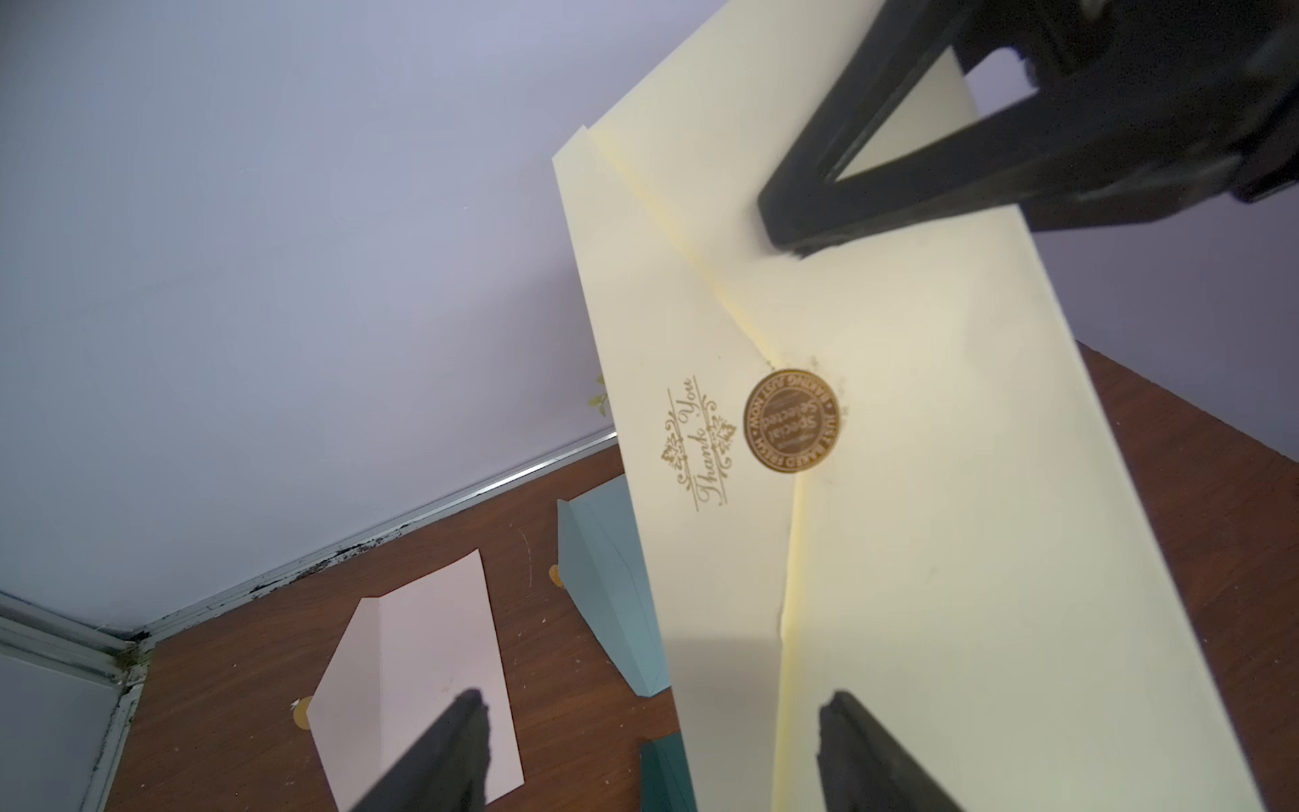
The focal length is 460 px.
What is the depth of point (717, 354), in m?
0.133
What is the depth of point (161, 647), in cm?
47.7
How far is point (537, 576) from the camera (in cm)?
46.0
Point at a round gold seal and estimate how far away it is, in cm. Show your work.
Position in the image: (791, 421)
Endpoints: (778, 371), (805, 469)
Span in the image = sqrt((805 - 778)^2 + (469 - 371)^2) = 102 px
True span: about 2.5 cm
Depth = focal length * true span / span in the image = 460 * 2.5 / 102 = 11.3 cm
